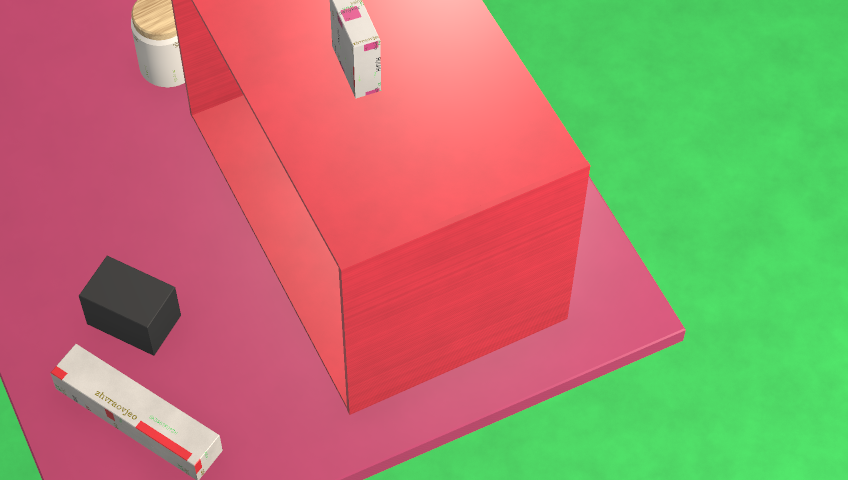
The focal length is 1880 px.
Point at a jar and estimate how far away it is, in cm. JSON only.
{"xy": [157, 42], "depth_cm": 228.0}
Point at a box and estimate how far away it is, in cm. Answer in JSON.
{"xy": [130, 305], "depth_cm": 211.9}
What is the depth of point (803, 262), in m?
2.960
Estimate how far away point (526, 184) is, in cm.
190.5
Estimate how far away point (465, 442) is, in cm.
279.3
